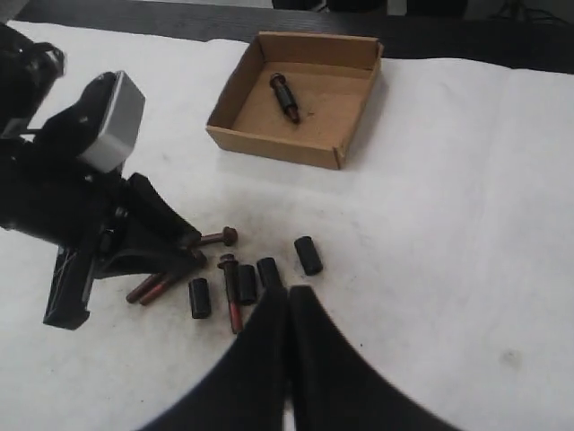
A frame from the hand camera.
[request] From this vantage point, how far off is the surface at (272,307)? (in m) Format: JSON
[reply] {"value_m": 0.100}
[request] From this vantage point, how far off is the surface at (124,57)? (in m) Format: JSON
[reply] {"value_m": 0.659}
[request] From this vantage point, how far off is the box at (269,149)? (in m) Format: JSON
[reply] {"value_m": 0.467}
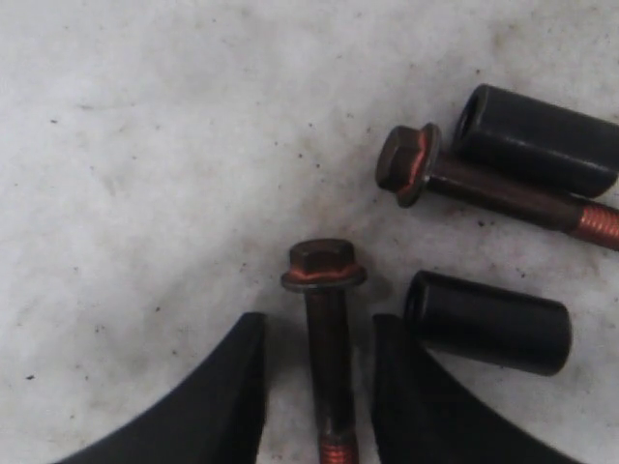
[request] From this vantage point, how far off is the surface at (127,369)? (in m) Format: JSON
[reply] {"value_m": 0.122}
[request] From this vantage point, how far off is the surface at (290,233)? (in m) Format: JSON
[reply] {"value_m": 0.121}
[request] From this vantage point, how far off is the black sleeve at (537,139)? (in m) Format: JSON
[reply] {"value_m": 0.105}
